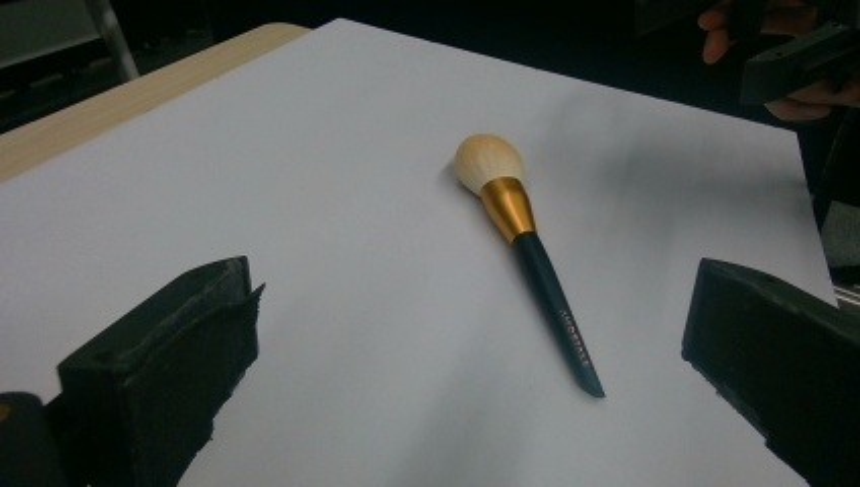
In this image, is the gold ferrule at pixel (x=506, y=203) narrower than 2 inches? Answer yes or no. Yes
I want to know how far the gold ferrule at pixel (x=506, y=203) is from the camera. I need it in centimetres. 27.0 centimetres
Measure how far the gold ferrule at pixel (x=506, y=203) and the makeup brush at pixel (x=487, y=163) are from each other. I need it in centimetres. 3.3 centimetres
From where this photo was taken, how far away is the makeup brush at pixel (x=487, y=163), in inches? 11.3 inches
